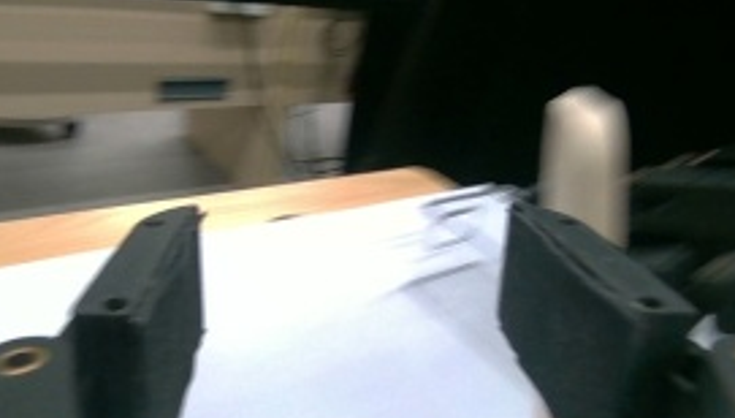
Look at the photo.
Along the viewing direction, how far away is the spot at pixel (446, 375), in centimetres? Roughly 39.6 cm
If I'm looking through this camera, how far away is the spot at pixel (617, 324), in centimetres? Roughly 7.7 cm
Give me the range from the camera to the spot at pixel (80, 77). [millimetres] Roughly 1353 mm
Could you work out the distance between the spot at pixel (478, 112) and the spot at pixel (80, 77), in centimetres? Roughly 97.6 cm
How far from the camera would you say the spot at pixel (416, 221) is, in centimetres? Roughly 59.3 cm
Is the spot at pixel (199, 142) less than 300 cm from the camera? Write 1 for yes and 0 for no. 1
